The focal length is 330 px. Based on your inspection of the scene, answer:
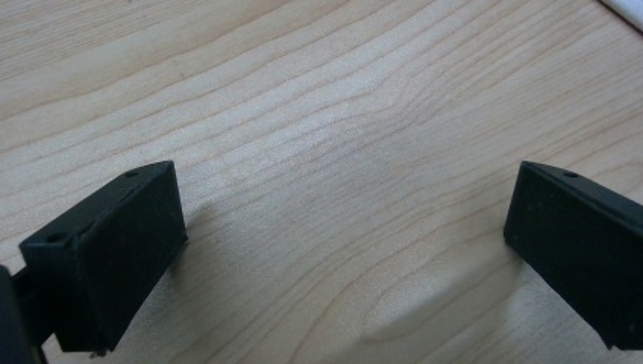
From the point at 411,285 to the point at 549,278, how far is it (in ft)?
0.111

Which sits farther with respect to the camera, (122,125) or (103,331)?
(122,125)

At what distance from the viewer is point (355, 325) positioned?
0.090m

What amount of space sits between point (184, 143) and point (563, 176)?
4.15 inches

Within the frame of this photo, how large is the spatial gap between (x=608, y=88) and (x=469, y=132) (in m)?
0.058

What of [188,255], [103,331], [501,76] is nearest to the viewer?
[103,331]

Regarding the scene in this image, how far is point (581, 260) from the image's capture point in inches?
2.50

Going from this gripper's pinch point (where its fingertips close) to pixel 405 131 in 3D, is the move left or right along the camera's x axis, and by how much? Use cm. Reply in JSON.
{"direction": "right", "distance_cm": 1.9}

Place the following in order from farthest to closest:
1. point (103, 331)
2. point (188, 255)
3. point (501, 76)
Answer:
point (501, 76) > point (188, 255) > point (103, 331)

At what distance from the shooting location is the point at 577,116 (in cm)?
11.6

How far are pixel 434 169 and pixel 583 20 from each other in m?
0.095

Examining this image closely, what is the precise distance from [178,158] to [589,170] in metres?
0.135

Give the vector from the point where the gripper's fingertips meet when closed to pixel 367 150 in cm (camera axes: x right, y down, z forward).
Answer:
(0.5, -1.2, -0.2)

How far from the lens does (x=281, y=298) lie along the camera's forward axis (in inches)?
3.63

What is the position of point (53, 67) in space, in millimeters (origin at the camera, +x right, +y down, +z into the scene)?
(-97, -42, 119)

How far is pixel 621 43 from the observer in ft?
0.420

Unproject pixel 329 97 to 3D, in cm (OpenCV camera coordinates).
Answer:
(0.3, -3.0, 11.6)

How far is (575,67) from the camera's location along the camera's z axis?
0.123 meters

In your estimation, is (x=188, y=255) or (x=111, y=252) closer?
(x=111, y=252)

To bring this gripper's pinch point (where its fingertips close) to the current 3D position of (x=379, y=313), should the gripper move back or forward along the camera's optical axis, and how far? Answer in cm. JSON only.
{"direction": "back", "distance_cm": 2.0}

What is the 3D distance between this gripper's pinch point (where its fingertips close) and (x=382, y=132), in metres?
0.022

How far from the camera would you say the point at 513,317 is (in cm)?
9.1

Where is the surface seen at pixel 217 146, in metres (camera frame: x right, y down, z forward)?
(-0.034, -0.012, 0.109)

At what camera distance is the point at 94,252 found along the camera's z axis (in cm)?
5.7

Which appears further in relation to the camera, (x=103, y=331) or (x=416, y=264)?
(x=416, y=264)

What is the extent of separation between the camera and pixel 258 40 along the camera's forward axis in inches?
4.92

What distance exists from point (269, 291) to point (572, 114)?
120 millimetres
